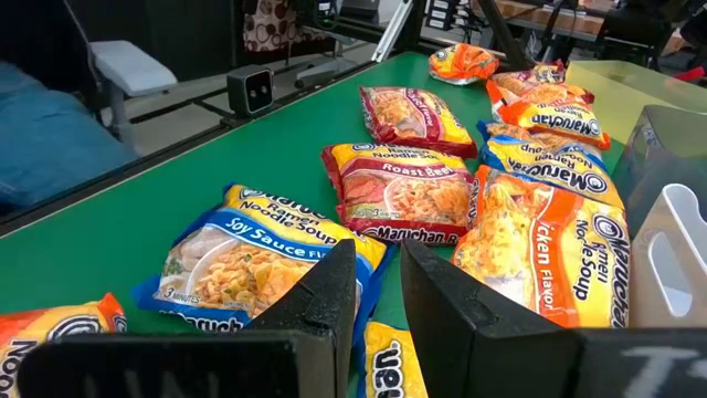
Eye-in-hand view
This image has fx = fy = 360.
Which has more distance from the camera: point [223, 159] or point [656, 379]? Point [223, 159].
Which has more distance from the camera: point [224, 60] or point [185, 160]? Point [224, 60].
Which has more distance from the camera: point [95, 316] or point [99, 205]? Point [99, 205].
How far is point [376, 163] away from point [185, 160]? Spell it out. Twenty-one centimetres.
